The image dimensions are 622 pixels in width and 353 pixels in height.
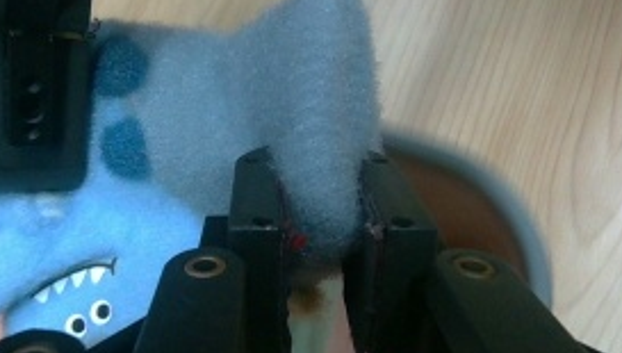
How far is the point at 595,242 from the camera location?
0.644 ft

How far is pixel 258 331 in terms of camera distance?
0.08m

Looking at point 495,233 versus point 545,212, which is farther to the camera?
point 545,212

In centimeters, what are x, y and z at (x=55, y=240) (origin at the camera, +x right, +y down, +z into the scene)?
(-6.3, 1.6, 11.6)

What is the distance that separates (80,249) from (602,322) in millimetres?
179

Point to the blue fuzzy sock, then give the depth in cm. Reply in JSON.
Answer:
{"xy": [158, 162], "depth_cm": 11.7}

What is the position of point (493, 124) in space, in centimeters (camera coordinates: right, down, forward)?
(7.8, -2.3, 22.1)

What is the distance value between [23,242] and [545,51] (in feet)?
0.71

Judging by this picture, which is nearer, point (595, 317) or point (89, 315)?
point (89, 315)

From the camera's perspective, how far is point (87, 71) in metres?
0.10

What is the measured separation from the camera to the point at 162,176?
111 millimetres

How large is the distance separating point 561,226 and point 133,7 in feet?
0.88

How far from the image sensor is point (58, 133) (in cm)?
10.6

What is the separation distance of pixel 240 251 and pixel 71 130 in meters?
0.06

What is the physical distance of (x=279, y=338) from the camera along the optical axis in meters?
0.08

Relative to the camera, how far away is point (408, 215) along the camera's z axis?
0.08m

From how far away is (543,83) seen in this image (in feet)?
0.73
